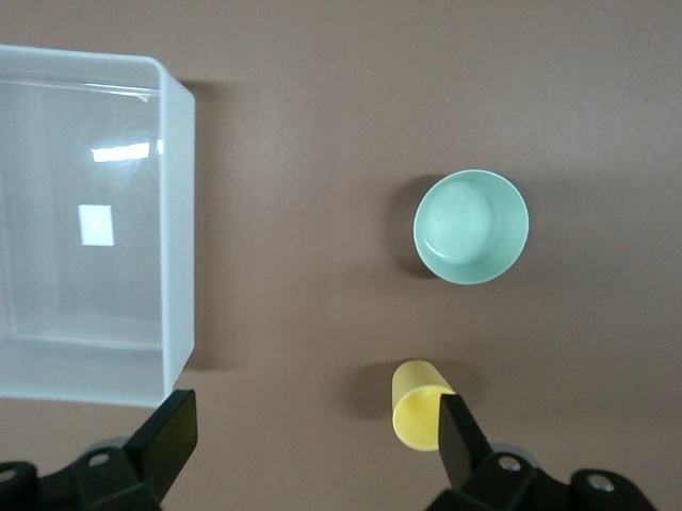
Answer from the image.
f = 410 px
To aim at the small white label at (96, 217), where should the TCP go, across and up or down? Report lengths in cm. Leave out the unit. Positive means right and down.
-27, -8

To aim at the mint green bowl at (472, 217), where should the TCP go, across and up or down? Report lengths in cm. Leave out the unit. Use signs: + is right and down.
16, -8

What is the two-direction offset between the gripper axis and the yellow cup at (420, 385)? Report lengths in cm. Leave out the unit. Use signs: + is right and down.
9, 9

